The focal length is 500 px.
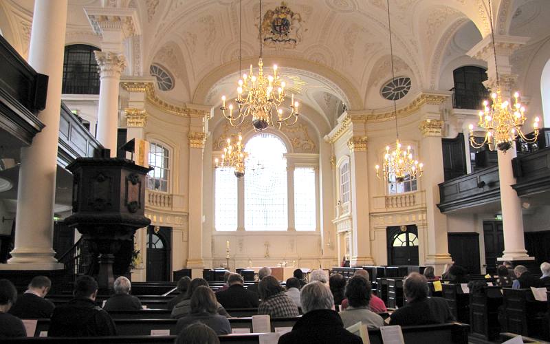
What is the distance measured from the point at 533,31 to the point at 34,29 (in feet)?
56.4

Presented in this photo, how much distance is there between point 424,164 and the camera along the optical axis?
19.4 m

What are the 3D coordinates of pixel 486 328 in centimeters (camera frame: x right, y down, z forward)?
(396, 293, 937)

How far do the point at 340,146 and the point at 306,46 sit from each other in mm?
5642

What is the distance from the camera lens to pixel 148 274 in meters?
18.1

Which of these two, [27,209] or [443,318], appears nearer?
[443,318]

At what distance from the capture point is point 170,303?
6266mm

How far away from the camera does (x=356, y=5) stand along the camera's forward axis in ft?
61.8

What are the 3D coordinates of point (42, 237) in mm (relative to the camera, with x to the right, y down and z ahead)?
(-2993, 835, 6430)

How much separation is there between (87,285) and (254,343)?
1.41 m

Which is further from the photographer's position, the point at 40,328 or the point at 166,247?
the point at 166,247

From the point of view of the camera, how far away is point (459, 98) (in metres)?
20.2

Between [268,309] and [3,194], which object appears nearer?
[268,309]

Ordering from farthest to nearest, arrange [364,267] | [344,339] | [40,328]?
[364,267]
[40,328]
[344,339]

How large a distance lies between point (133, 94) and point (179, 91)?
2.99 metres

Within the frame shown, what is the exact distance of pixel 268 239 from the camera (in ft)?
82.8

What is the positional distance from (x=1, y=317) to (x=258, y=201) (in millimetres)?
22451

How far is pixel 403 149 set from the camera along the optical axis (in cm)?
2041

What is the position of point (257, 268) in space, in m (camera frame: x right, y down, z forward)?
(-0.83, 4.59, 23.75)

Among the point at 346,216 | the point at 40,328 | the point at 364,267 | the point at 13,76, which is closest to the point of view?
the point at 40,328

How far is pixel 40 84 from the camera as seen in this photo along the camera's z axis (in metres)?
6.65

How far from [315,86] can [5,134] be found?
731 inches

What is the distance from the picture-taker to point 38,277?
4.75m
